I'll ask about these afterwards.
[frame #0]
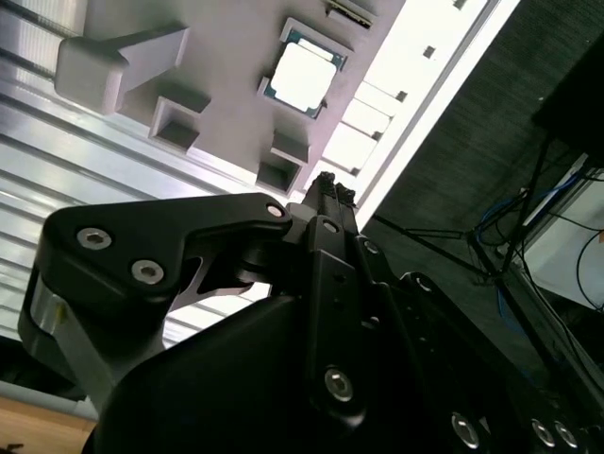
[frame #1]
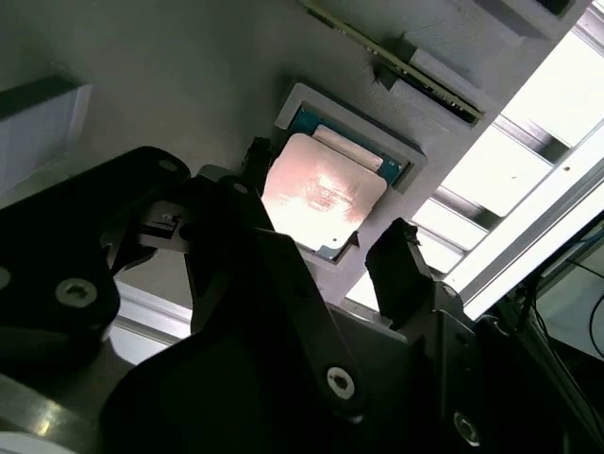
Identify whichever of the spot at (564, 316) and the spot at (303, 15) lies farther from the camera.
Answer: The spot at (564, 316).
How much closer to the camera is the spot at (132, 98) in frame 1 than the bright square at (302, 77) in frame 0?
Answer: 15 cm.
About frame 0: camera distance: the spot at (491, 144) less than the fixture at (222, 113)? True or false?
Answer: False.
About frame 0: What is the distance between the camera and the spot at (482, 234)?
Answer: 131 cm.
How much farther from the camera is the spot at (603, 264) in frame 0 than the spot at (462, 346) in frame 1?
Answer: 119 cm.
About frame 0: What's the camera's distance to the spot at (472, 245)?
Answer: 120 cm.
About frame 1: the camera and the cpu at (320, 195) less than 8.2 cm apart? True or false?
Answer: False.
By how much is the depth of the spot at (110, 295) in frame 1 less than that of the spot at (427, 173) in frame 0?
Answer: 119 cm.
